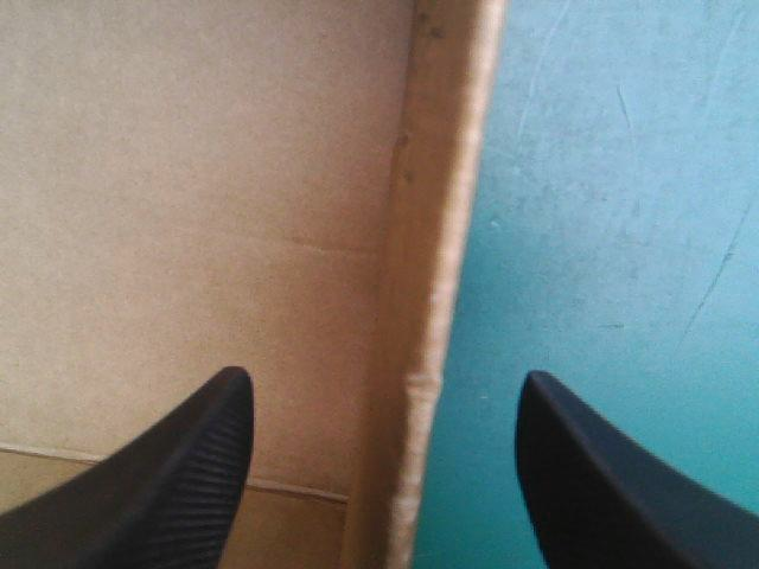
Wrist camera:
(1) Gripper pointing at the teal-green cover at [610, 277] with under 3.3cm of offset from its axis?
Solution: No
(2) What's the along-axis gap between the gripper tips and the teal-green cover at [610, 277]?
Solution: 0.058m
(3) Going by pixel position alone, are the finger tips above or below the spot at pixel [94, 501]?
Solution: Above
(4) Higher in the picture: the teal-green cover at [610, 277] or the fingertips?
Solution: The teal-green cover at [610, 277]
